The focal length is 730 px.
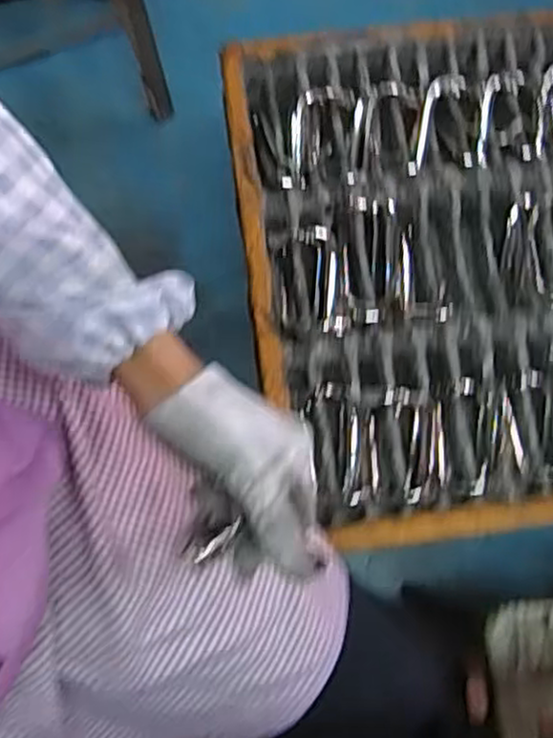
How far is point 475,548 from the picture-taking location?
4.255ft

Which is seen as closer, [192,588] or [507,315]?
[192,588]

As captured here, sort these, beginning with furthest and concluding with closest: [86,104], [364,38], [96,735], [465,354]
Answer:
[86,104] > [364,38] > [465,354] > [96,735]

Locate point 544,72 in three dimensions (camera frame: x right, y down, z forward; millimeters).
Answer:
(305, -337, 797)

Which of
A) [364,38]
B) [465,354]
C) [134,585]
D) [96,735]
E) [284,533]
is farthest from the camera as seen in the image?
[364,38]

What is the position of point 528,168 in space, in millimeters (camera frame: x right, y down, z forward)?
(283, -225, 795)

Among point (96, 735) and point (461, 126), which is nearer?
point (96, 735)

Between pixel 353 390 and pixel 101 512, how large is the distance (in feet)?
1.027

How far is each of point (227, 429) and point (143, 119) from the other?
3.895 feet

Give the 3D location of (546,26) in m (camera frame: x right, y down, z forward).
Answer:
(0.327, -0.415, 0.847)

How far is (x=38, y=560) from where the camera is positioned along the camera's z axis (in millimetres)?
436

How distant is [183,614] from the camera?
0.497 meters

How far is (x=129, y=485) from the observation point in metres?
0.484

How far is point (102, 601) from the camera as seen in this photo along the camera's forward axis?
1.560 feet

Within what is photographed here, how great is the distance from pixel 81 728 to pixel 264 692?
13.7 cm

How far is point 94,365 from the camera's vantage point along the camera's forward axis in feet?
1.255

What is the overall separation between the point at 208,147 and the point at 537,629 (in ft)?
3.280

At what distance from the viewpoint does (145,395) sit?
0.386 meters

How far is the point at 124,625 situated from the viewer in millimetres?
483

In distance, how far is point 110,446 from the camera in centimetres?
48.3

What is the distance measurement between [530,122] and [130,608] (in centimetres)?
65.8

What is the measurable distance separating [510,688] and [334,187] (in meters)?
0.567

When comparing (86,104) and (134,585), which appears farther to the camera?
(86,104)
